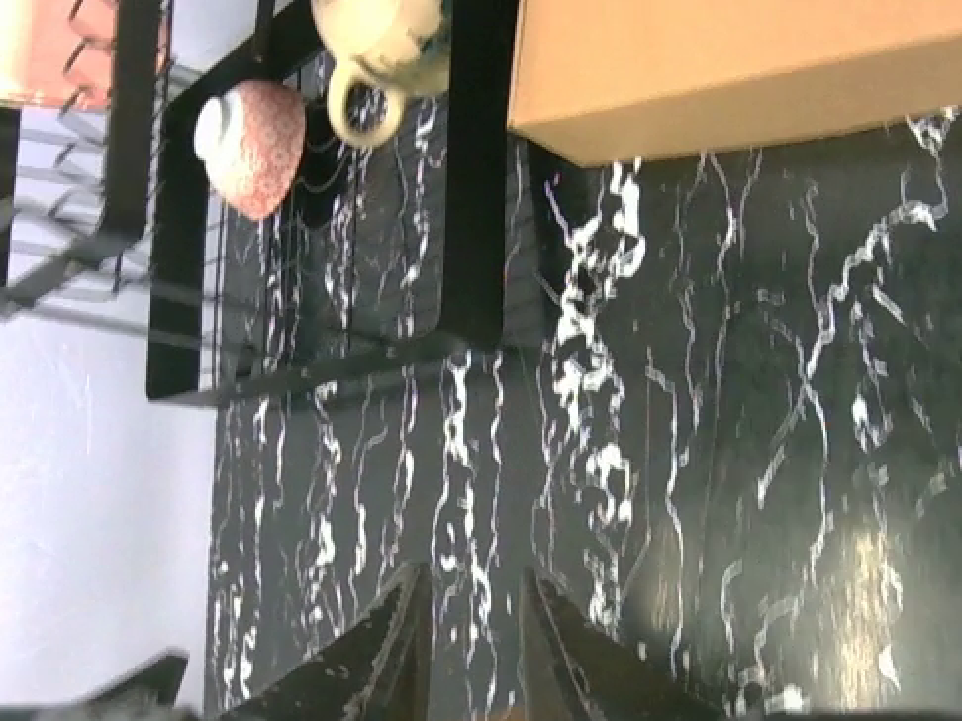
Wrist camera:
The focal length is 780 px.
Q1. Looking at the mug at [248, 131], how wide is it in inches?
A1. Approx. 3.7 inches

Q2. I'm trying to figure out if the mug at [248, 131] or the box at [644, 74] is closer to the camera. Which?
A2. The box

